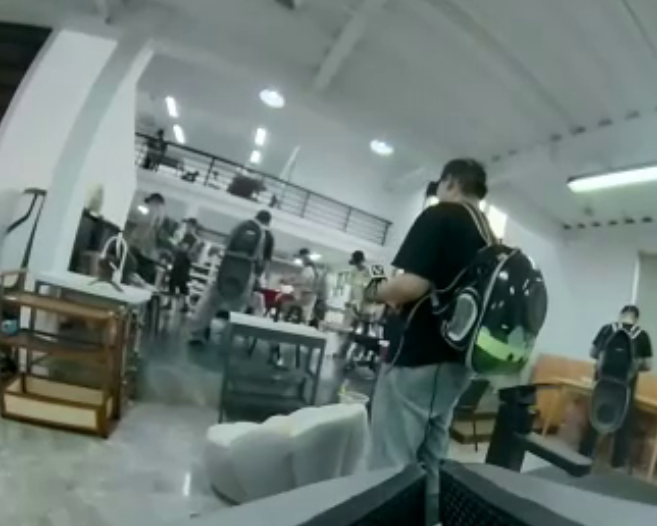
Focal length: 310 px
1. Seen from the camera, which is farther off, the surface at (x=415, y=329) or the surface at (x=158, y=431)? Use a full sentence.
Between the surface at (x=415, y=329) and the surface at (x=158, y=431), the greater distance from the camera belongs to the surface at (x=158, y=431).
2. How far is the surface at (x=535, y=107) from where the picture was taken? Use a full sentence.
From the viewpoint of this photo, the surface at (x=535, y=107) is 2.03 meters away.
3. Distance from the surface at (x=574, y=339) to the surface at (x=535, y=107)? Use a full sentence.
distance from the surface at (x=535, y=107) to the surface at (x=574, y=339) is roughly 3.09 meters
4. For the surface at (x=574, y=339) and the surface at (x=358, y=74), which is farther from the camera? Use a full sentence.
Of the surface at (x=574, y=339) and the surface at (x=358, y=74), the one with the larger depth is the surface at (x=574, y=339).
